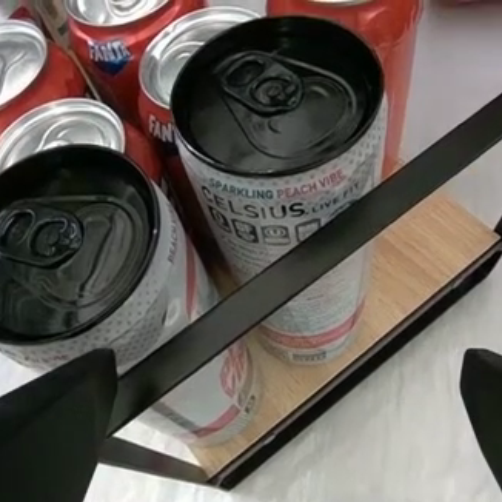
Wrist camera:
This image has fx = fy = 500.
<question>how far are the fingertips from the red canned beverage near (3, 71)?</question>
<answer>17.6 cm.</answer>
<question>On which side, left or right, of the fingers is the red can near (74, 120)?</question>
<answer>Left.</answer>
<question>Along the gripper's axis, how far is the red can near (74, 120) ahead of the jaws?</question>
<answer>9.3 cm.</answer>
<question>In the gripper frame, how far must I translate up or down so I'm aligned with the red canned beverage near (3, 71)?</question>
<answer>Up: 6.7 cm.</answer>
